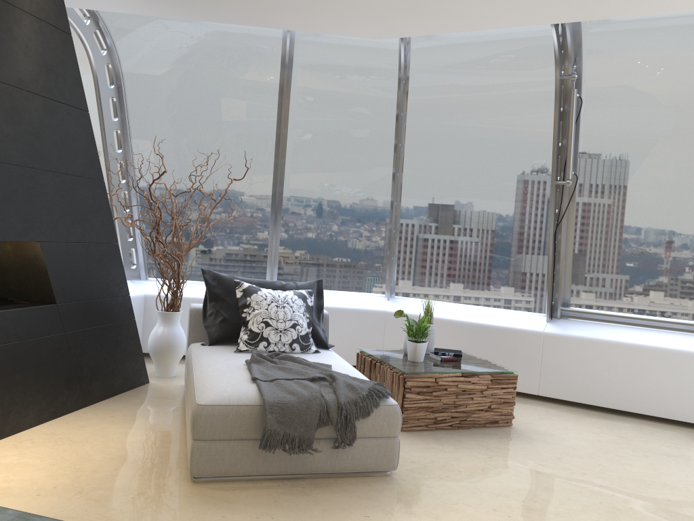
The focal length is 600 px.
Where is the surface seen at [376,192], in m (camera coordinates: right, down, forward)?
(0.31, -0.71, 6.23)

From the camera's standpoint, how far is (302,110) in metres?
5.91

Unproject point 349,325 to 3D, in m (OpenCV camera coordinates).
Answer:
(0.02, 0.65, 6.05)

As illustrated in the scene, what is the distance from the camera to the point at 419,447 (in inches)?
155

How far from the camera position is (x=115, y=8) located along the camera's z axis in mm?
4485

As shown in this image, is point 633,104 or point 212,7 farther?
point 633,104

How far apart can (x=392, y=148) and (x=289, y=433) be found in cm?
366

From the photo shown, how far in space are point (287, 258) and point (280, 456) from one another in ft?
11.1

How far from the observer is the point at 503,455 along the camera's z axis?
390 cm

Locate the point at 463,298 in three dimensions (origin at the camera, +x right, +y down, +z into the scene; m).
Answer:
(1.21, 0.39, 6.23)

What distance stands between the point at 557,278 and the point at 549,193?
0.81 meters

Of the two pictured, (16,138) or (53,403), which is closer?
(16,138)

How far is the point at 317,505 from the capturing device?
2963mm

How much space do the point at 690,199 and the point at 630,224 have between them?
1.65 ft

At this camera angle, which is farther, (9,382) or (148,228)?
(148,228)

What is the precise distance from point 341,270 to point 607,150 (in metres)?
2.86

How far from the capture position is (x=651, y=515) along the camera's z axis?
10.3 feet

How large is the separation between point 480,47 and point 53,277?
3.91 meters

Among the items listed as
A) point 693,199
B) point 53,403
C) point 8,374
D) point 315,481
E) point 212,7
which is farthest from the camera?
point 693,199

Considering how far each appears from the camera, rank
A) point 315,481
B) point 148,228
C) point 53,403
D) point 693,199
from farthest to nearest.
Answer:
point 148,228
point 693,199
point 53,403
point 315,481

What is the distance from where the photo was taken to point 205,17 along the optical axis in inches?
178

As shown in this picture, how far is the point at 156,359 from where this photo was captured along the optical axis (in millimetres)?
5181

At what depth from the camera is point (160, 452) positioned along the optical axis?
3.49 metres
